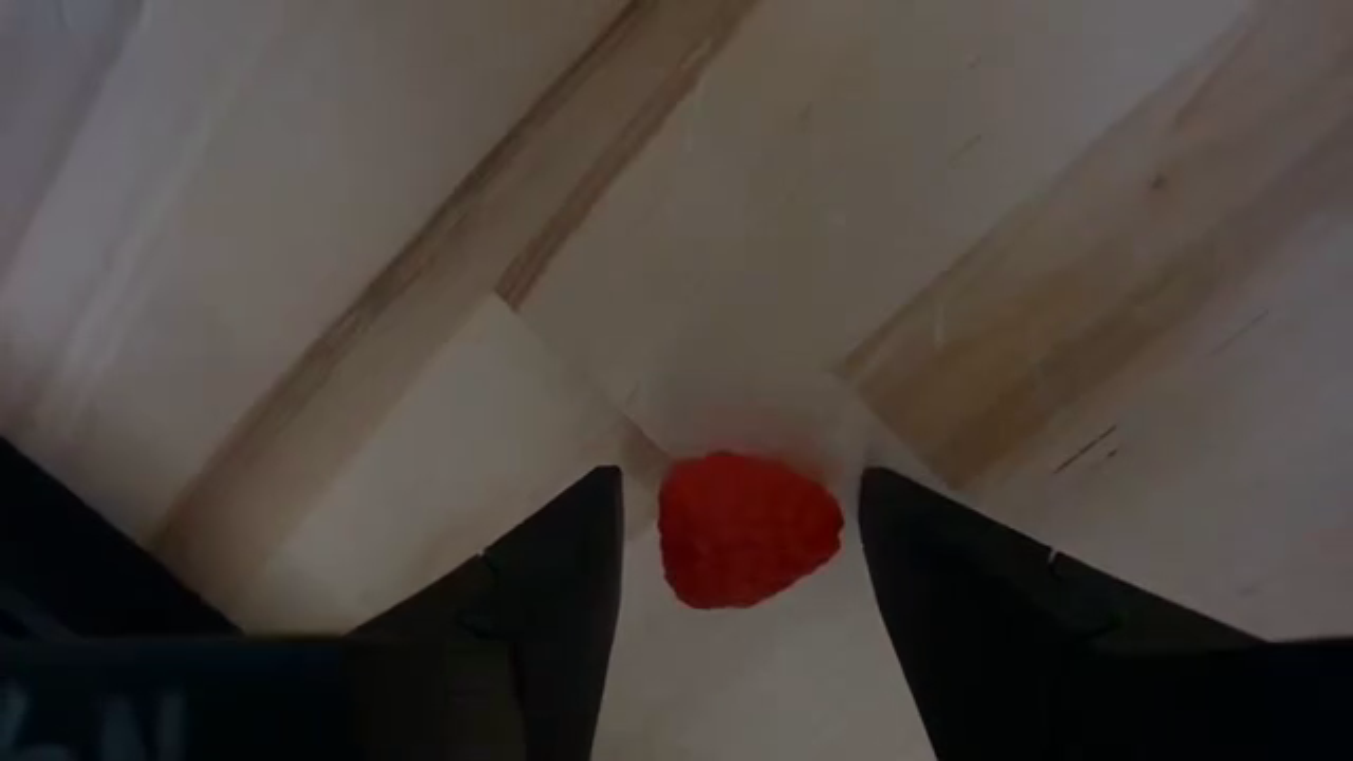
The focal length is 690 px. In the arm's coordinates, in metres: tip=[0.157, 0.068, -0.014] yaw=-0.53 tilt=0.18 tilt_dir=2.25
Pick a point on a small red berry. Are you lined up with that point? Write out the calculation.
Small red berry: at (745, 531)
Where the gripper would land: (744, 506)
Gap right in the image ~ 0.001 m
Gap up in the image ~ 0.003 m
Image right, in the arm's axes = (cos(yaw), sin(yaw)) = (cos(-0.53), sin(-0.53)) = (0.863, -0.506)
Image up, in the arm's axes = (-sin(yaw), cos(yaw)) = (0.506, 0.863)
Move = gap right * image right + gap up * image up = 0.001 * (0.863, -0.506) + 0.003 * (0.506, 0.863) = (0.002, 0.002) m
Target = tip + move = (0.157, 0.068) + (0.002, 0.002) = (0.159, 0.070) m
Distance to move = sqrt(0.002**2 + 0.002**2) = 0.003 m
Lined up (within 0.02 m)? 0.003 < 0.02, so yes
